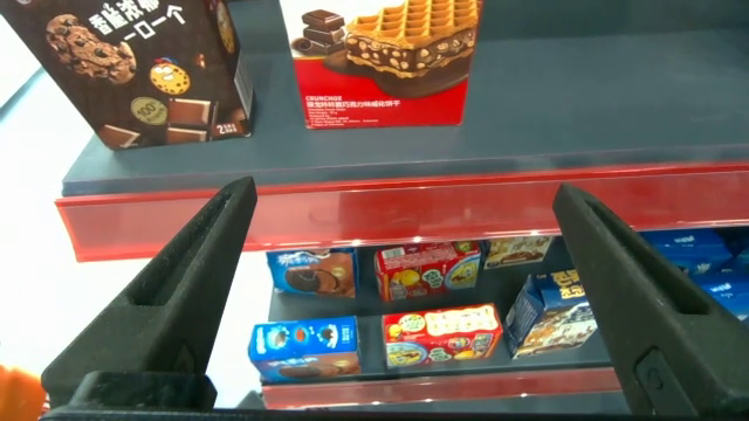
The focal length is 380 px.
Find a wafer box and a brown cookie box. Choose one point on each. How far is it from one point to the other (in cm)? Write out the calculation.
Wafer box: pixel (383, 52), depth ≈ 18.3 cm
Brown cookie box: pixel (102, 42), depth ≈ 17.2 cm
Offset in the image plane ≈ 12.9 cm
Depth offset = 18.3 - 17.2 = 1.1 cm
Total distance = √(offset in the image plane² + depth offset²) = √(12.9² + 1.1²) = 12.9 cm
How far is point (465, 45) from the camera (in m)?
0.18
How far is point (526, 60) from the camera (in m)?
0.27
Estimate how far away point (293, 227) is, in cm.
20.8
